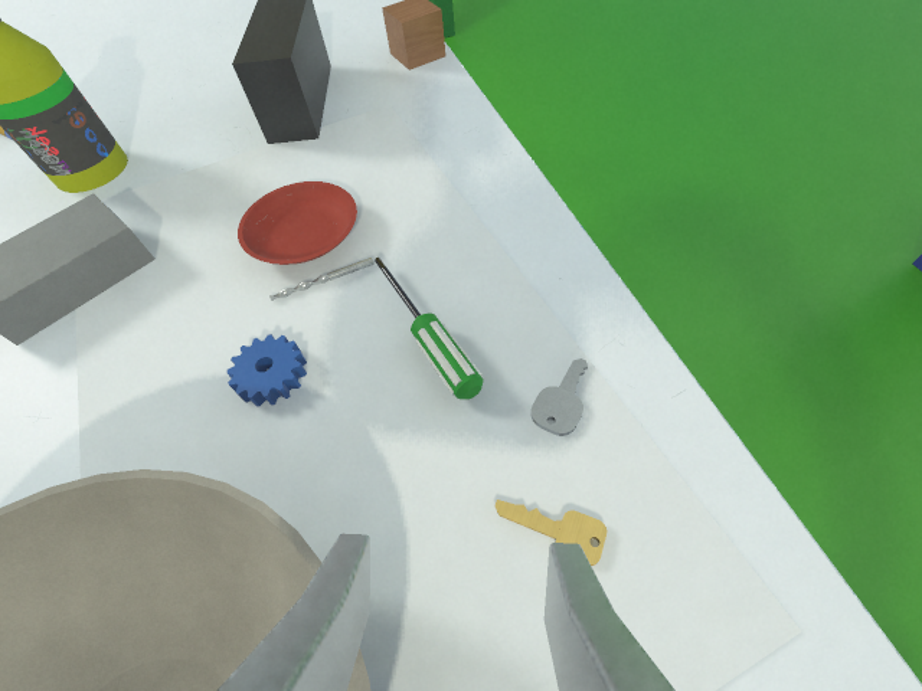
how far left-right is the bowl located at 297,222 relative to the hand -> From here, 11.0 centimetres left.
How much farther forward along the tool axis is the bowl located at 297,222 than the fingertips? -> 20.6 centimetres more.
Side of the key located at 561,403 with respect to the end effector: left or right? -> That's right.
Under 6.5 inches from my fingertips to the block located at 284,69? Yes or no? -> no
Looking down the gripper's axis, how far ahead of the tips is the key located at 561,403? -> Something like 10.6 centimetres.
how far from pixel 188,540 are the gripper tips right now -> Roughly 11.8 centimetres.
